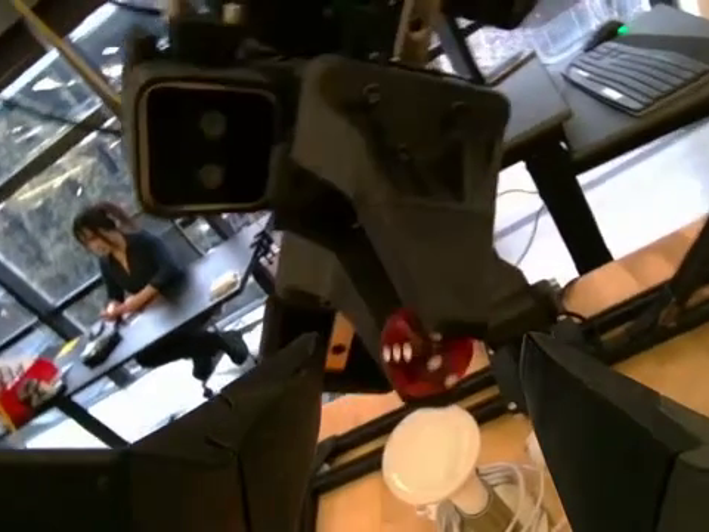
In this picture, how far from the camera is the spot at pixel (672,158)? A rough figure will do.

approx. 2.2 m

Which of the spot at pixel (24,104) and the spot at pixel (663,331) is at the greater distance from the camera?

the spot at pixel (24,104)

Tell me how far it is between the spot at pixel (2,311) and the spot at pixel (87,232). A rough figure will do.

approx. 1.2 m

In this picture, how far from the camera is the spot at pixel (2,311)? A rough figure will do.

approx. 3.2 m

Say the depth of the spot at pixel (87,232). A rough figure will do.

approx. 2.6 m

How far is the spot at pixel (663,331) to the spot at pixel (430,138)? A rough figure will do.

approx. 0.5 m

